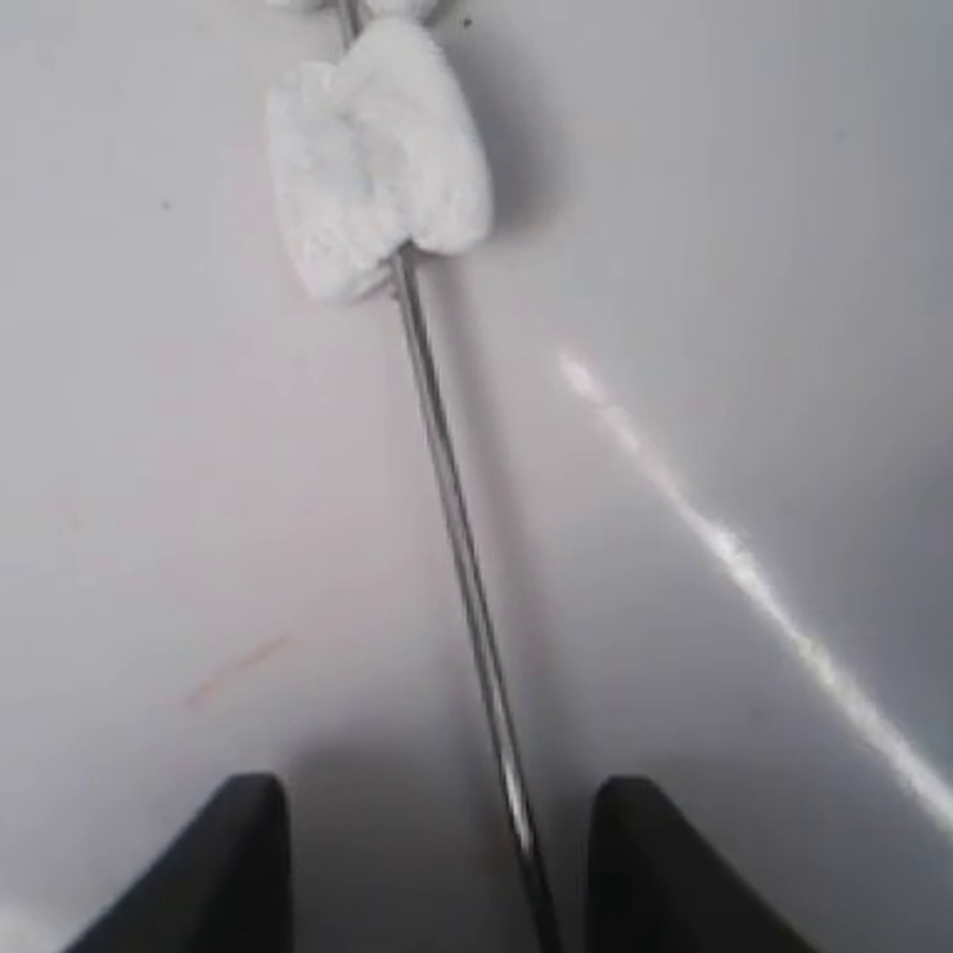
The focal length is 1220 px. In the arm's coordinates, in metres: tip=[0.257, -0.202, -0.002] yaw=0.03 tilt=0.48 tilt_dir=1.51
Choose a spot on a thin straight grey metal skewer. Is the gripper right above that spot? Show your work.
Thin straight grey metal skewer: pixel (477, 609)
Going straight down, the gripper lands at: (441, 852)
Gap right in the image ~ 0.004 m
Gap up in the image ~ 0.026 m
Image right, in the arm's axes = (cos(yaw), sin(yaw)) = (cos(0.03), sin(0.03)) = (1.000, 0.030)
Image up, in the arm's axes = (-sin(yaw), cos(yaw)) = (-0.030, 1.000)
Move = gap right * image right + gap up * image up = 0.004 * (1.000, 0.030) + 0.026 * (-0.030, 1.000) = (0.003, 0.026) m
Target = tip + move = (0.257, -0.202) + (0.003, 0.026) = (0.260, -0.176) m
Distance to move = sqrt(0.003**2 + 0.026**2) = 0.026 m
Lined up (within 0.02 m)? 0.026 >= 0.02, so no
